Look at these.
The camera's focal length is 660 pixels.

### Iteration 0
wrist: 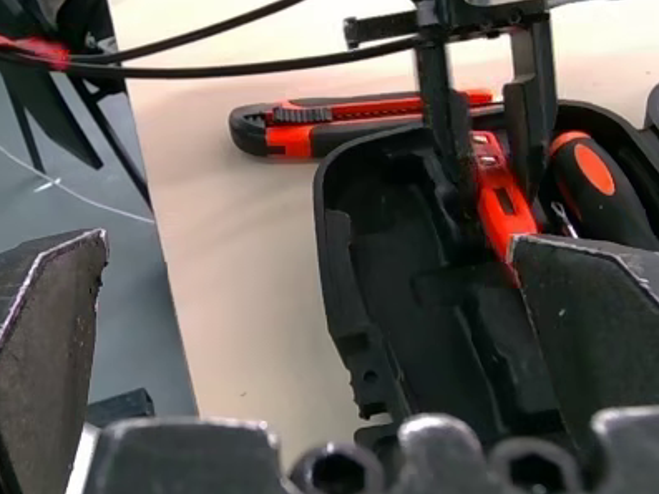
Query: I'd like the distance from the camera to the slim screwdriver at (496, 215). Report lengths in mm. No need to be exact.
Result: Approximately 267 mm.
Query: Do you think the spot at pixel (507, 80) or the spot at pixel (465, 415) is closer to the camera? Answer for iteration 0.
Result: The spot at pixel (465, 415).

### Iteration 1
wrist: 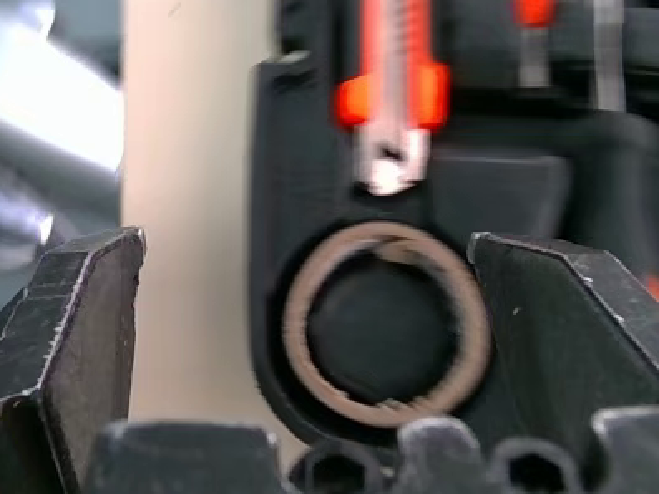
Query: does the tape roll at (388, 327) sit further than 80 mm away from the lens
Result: Yes.
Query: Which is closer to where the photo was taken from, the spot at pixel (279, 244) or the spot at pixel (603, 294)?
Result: The spot at pixel (603, 294).
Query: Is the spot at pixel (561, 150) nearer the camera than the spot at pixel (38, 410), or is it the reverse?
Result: The spot at pixel (38, 410).

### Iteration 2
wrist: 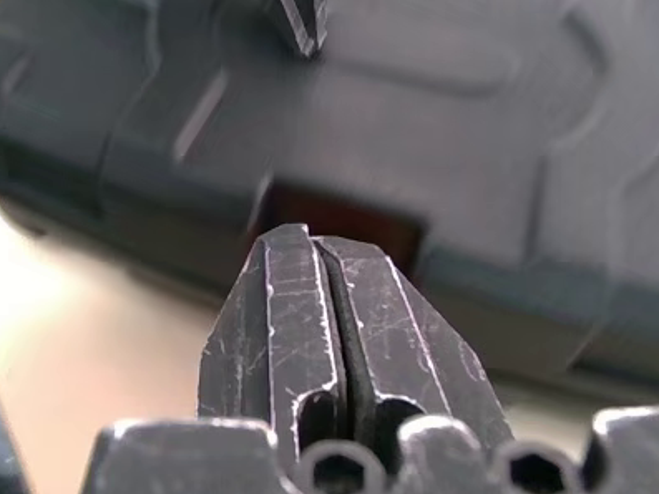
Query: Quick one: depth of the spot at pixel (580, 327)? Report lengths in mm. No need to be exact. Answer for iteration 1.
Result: Approximately 78 mm.
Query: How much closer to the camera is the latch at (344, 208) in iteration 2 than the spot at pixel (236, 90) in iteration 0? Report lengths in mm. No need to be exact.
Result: 247 mm.
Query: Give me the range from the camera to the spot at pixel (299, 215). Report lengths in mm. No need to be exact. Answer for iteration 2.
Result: Approximately 152 mm.
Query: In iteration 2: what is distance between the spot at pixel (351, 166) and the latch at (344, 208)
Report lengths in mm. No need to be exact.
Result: Approximately 12 mm.
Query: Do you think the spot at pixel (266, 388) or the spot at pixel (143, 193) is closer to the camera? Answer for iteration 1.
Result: The spot at pixel (266, 388).
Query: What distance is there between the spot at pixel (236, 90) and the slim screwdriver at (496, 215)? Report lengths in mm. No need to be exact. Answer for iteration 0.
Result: Approximately 189 mm.
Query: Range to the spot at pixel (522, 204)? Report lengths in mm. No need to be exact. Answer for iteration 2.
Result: Approximately 142 mm.
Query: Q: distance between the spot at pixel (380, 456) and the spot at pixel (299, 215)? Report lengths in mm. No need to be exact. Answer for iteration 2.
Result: Approximately 93 mm.
